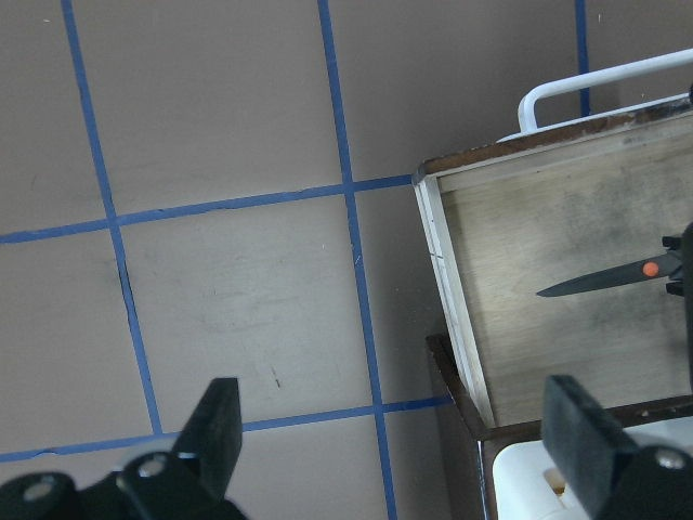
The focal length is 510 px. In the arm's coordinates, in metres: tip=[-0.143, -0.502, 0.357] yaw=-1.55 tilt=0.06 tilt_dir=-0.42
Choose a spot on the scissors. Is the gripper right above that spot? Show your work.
Scissors: at (667, 264)
Where the gripper would land: (366, 242)
Offset right in the image ≈ 0.212 m
Offset up in the image ≈ 0.000 m
Image right, in the arm's axes = (cos(yaw), sin(yaw)) = (cos(-1.55), sin(-1.55)) = (0.021, -1.000)
Image up, in the arm's axes = (-sin(yaw), cos(yaw)) = (1.000, 0.021)
Move = offset right × image right + offset up × image up = 0.212 × (0.021, -1.000) + 0.000 × (1.000, 0.021) = (0.004, -0.212) m
New position = tip + move = (-0.143, -0.502) + (0.004, -0.212) = (-0.139, -0.714) m
Distance to move = √(0.004² + (-0.212)²) = 0.212 m
Lined up (within 0.02 m)? 0.212 ≥ 0.02, so no
